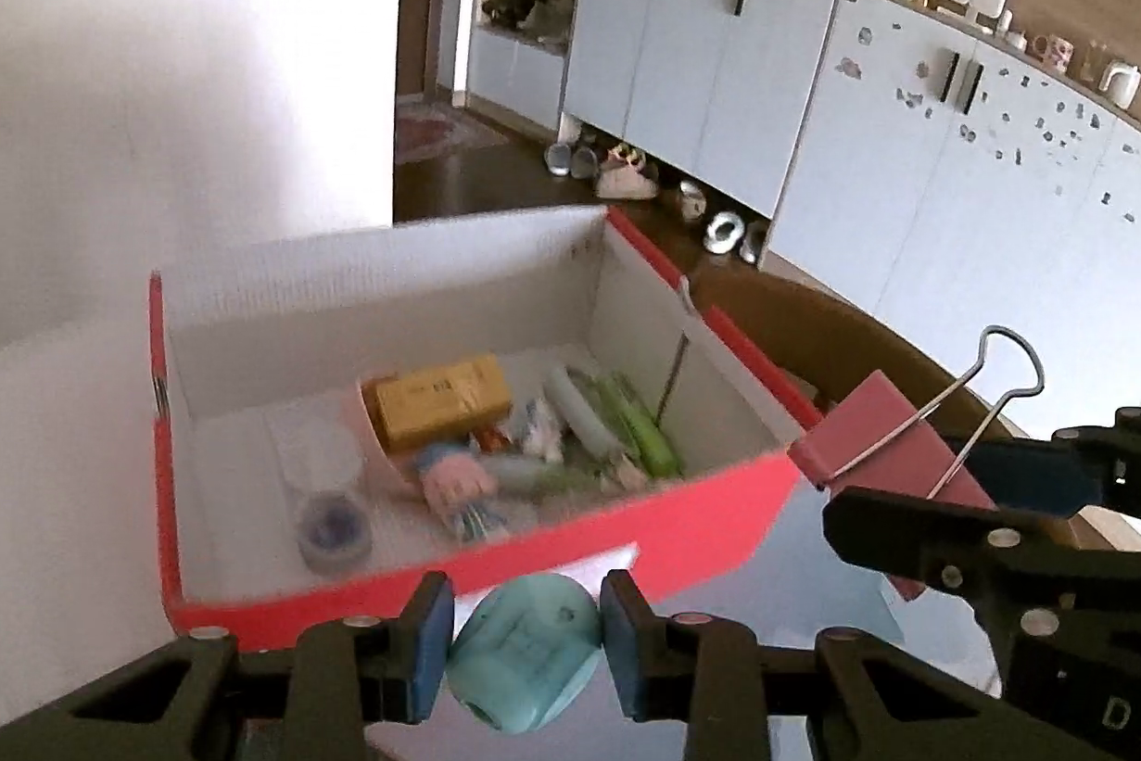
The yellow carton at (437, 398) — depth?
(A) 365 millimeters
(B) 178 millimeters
A
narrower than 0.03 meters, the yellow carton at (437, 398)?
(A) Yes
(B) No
B
